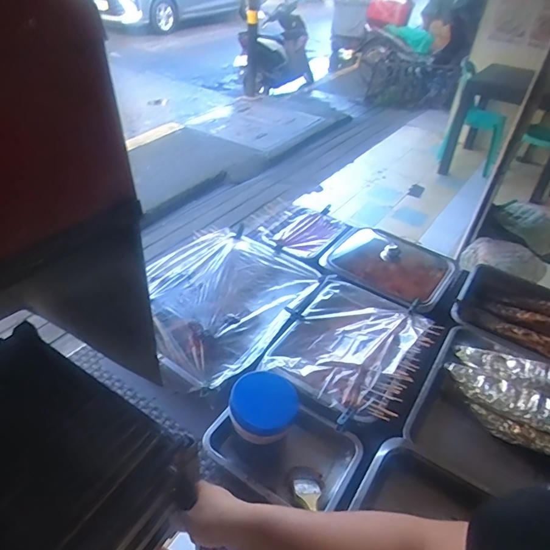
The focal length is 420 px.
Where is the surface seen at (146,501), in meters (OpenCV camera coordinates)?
(-0.181, 0.318, 0.595)

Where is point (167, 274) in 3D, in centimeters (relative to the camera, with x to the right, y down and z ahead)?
(-27.4, -0.1, 107.3)

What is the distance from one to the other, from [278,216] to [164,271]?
430mm

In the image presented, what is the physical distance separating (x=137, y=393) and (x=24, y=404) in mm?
294

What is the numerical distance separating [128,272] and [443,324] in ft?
2.574

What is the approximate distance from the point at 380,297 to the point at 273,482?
1.713 ft

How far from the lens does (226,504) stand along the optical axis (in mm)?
544

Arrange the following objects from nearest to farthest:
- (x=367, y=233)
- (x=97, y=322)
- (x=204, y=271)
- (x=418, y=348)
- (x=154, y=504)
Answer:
1. (x=154, y=504)
2. (x=97, y=322)
3. (x=418, y=348)
4. (x=204, y=271)
5. (x=367, y=233)

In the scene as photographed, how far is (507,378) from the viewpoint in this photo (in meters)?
0.910

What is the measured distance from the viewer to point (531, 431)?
822 millimetres

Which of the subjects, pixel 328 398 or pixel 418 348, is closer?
pixel 328 398

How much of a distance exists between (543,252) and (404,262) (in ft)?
3.605

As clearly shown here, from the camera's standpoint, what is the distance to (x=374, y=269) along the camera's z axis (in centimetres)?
123.4

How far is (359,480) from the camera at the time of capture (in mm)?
773

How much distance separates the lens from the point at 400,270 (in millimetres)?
1231

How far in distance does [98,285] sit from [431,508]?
667 mm

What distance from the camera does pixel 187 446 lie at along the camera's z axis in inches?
23.69

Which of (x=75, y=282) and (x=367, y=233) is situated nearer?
(x=75, y=282)

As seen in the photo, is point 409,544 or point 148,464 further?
point 148,464

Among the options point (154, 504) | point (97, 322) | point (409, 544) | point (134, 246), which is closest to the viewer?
point (409, 544)

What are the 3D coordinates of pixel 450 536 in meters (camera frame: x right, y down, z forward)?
(0.163, 0.243, 0.393)

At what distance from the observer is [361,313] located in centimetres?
104.7

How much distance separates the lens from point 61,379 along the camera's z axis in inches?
25.61
